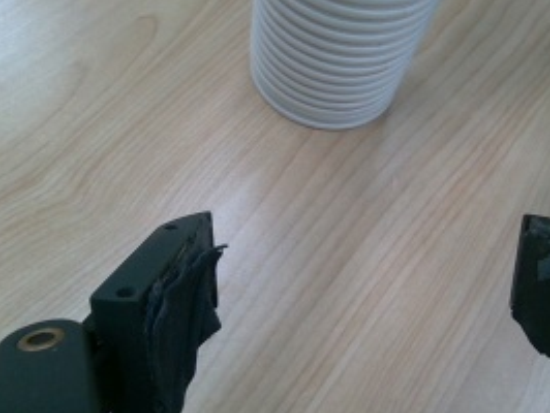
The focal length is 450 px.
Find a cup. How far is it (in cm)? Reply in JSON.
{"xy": [338, 36], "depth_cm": 15.8}
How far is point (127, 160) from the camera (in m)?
0.187
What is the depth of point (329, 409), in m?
0.163
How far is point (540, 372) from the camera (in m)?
0.180
